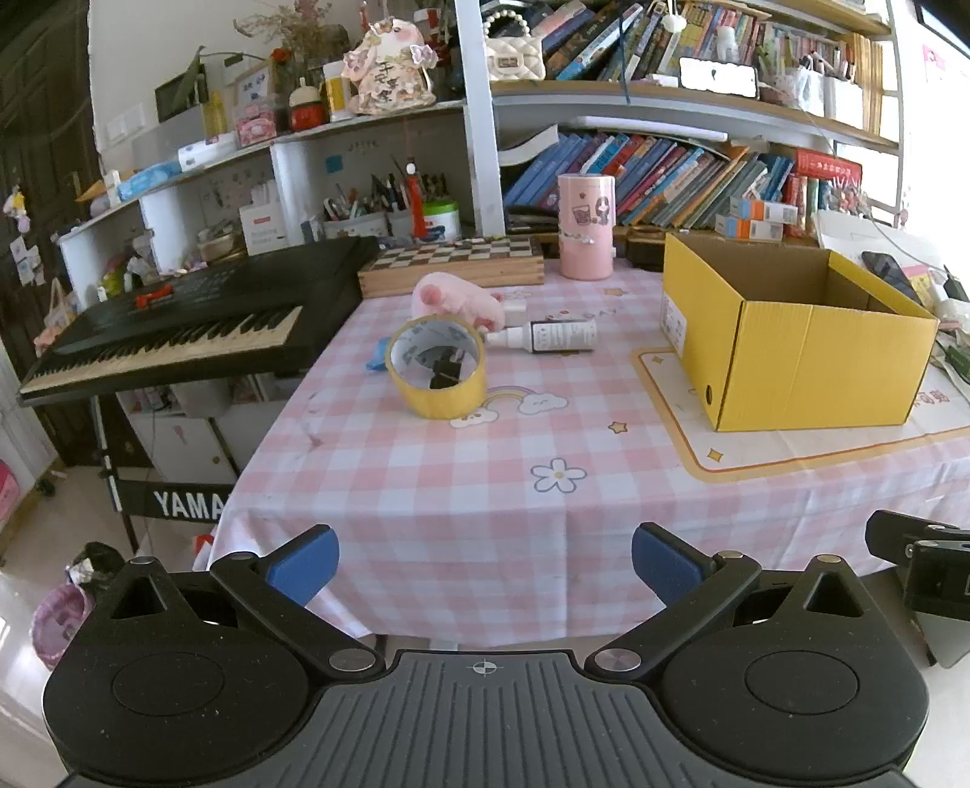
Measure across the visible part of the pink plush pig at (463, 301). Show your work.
Physical size ≈ 10.3 cm
Edge pixels: (412, 291), (503, 309)
Size in the image = sqrt((503 - 412)^2 + (309 - 291)^2) = 93 px
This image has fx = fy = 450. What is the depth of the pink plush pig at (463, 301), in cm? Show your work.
Depth = focal length * physical size / size in the image = 450 * 10.3 / 93 = 49.8 cm
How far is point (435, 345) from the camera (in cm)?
41.7
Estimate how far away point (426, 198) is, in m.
0.882
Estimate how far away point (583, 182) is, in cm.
57.9
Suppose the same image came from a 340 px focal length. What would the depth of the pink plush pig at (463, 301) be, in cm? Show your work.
Depth = focal length * physical size / size in the image = 340 * 10.3 / 93 = 37.7 cm
